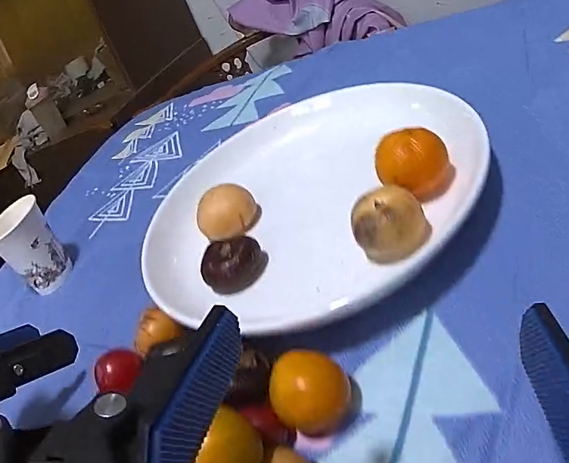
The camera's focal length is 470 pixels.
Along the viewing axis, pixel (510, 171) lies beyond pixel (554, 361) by 195 mm.
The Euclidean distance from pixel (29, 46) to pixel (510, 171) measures 1799 mm.
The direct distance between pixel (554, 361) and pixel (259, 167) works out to 345 mm.
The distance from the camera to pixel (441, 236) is 221 mm.
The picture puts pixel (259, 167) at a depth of 412 mm.
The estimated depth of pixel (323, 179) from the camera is 362 mm.
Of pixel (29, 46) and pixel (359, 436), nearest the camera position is pixel (359, 436).
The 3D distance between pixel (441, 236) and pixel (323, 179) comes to 155 mm.
